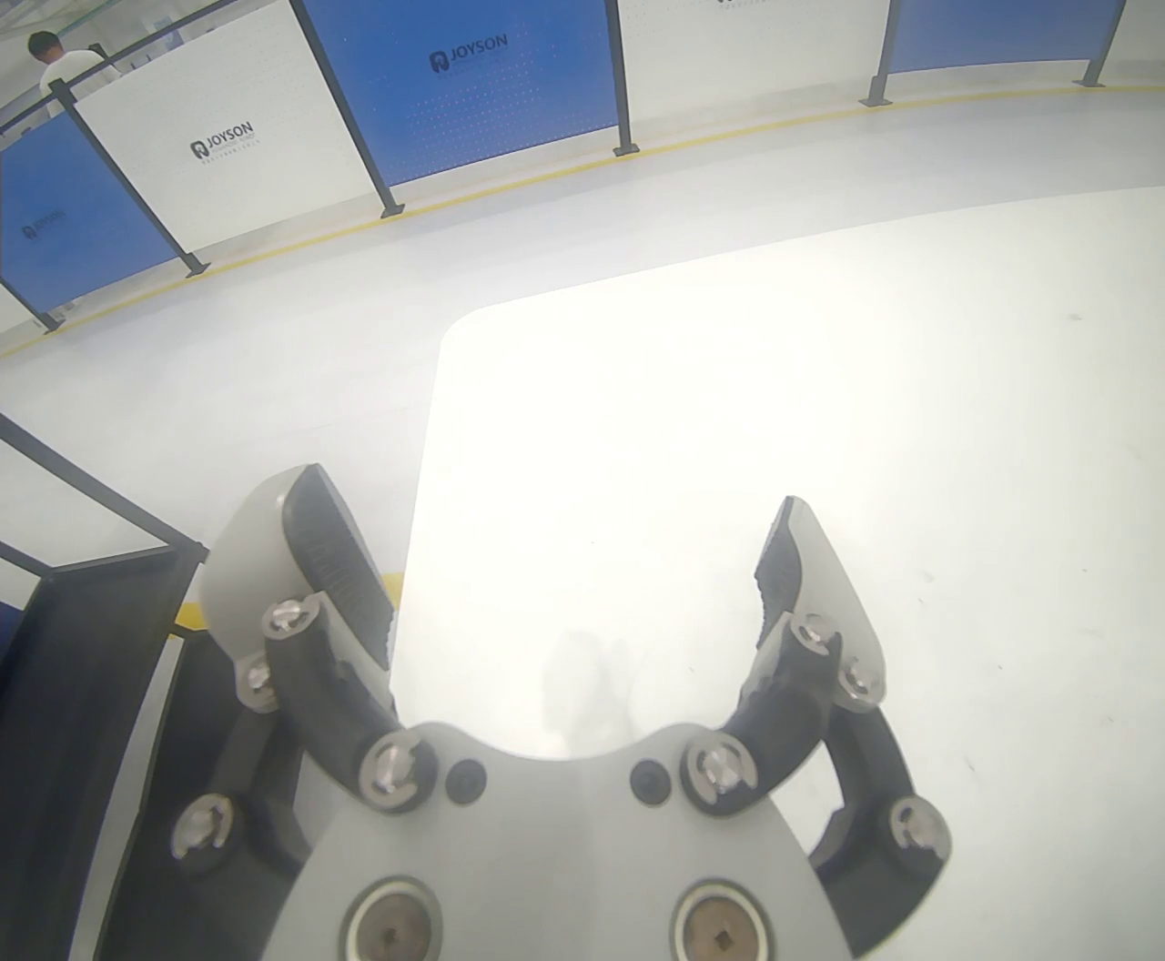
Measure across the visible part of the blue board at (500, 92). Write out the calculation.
Real size ≈ 128.7 cm
Edges: (343, 92), (613, 92)
Size in pixels = 613 - 343 = 270 px
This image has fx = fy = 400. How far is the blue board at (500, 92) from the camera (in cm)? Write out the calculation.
Distance = focal length × real size / size in pixels = 400 × 128.7 / 270 = 190.7 cm
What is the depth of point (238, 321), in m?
2.097
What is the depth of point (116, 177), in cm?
226.8
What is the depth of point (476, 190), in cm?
230.6
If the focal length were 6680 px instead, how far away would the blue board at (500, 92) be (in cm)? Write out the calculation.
Distance = focal length × real size / size in pixels = 6680 × 128.7 / 270 = 3184.1 cm
